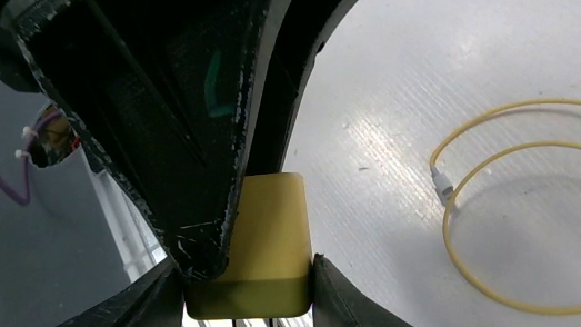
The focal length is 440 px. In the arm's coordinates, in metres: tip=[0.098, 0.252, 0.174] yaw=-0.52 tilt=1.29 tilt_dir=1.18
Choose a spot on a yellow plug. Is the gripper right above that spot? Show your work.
Yellow plug: pixel (262, 284)
Spot straight below the gripper: (247, 266)
Error right in the image ≈ 0.011 m
Error up in the image ≈ -0.010 m
Image right, in the arm's axes = (cos(yaw), sin(yaw)) = (cos(-0.52), sin(-0.52)) = (0.868, -0.497)
Image up, in the arm's axes = (-sin(yaw), cos(yaw)) = (0.497, 0.868)
Move = error right * image right + error up * image up = 0.011 * (0.868, -0.497) + (-0.010) * (0.497, 0.868) = (0.005, -0.014) m
Target = tip + move = (0.098, 0.252) + (0.005, -0.014) = (0.103, 0.238) m
Distance to move = sqrt(0.005^2 + (-0.014)^2) = 0.015 m
Lined up (within 0.02 m)? 0.015 < 0.02, so yes
